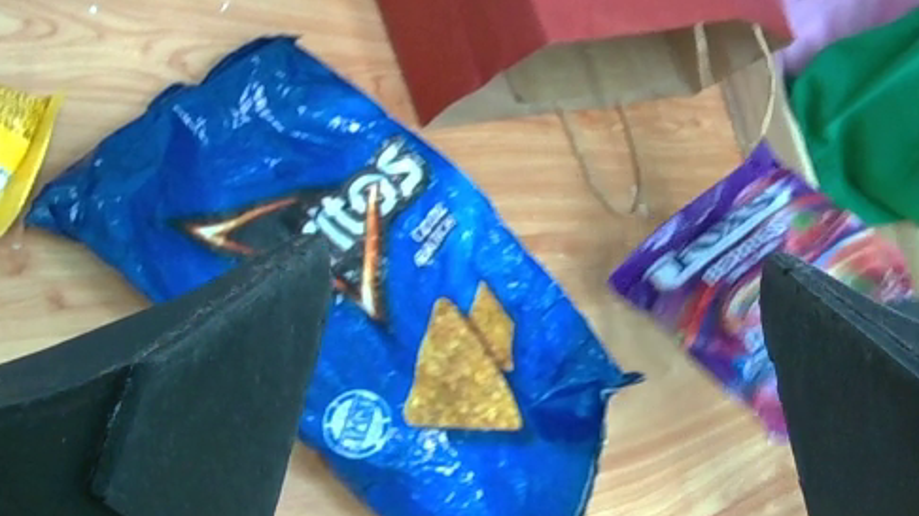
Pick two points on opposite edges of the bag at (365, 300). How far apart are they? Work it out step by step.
True size ≈ 29.4 cm
Edge pixels: (146, 111), (589, 492)
Apparent size = √((589 − 146)² + (492 − 111)²) = 584 px
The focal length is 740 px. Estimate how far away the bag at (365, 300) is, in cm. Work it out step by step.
Distance = focal length × true size ÷ apparent size = 740 × 29.4 ÷ 584 = 37.3 cm
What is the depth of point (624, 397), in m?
0.48
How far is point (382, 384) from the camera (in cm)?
33.3
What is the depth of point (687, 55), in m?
0.69
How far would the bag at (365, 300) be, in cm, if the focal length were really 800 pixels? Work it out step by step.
Distance = focal length × true size ÷ apparent size = 800 × 29.4 ÷ 584 = 40.3 cm
